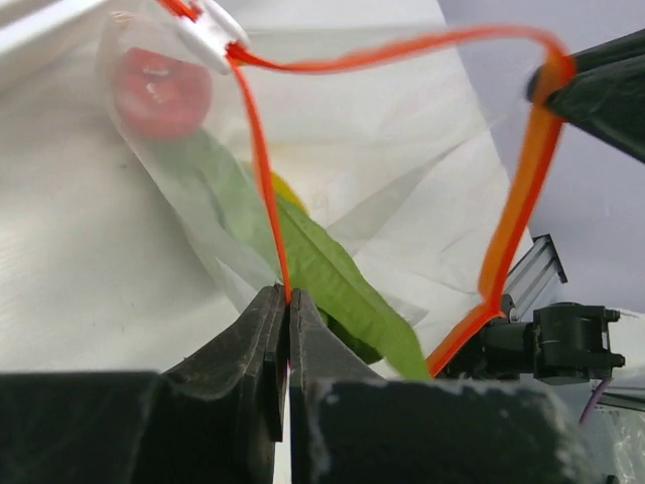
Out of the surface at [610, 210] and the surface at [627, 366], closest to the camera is the surface at [627, 366].
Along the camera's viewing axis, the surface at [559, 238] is 781 mm out.
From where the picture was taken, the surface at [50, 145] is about 289 mm away.
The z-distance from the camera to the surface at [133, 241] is 314 mm.
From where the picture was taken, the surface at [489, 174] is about 715 mm away.
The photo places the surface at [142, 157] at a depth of 324 mm.
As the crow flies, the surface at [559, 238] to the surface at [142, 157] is 718 mm.
